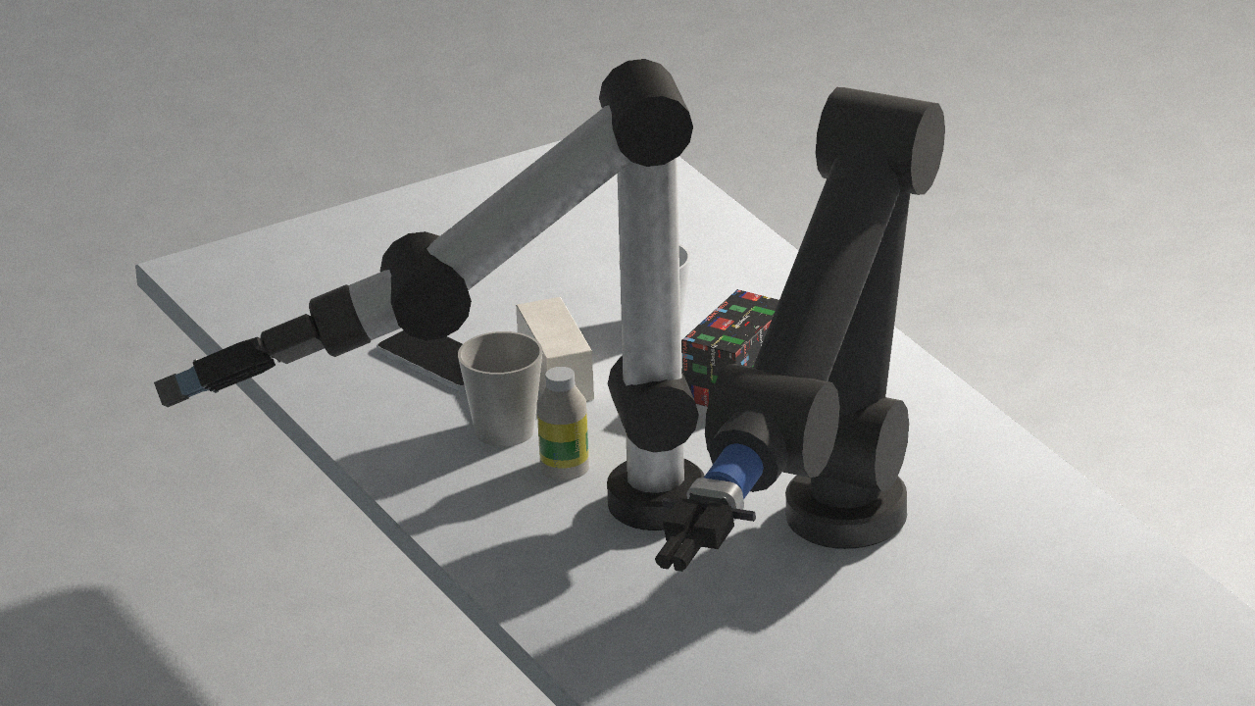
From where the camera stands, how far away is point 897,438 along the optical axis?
489.1 cm

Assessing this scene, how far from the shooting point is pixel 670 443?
16.067 feet

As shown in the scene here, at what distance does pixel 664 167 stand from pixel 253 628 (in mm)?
1461

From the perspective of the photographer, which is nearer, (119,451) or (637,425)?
(637,425)

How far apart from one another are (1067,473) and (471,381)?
2.077 ft

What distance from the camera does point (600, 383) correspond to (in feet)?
17.066

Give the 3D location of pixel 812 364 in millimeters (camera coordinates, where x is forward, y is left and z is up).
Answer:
(4678, -180, -11)

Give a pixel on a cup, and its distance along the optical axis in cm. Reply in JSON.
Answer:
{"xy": [502, 385], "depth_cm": 504.5}

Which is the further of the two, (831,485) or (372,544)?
(372,544)

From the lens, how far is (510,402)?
199.22 inches

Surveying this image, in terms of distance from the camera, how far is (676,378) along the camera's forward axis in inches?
192.33

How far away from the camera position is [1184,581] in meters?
4.821

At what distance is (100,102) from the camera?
728.7cm

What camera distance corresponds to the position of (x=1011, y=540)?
192.88 inches

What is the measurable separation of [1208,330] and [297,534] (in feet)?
4.274

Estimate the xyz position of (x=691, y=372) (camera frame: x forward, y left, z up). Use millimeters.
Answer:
(5139, -69, -20)

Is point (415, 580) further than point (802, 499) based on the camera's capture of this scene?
Yes

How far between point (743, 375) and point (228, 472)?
180.1 centimetres
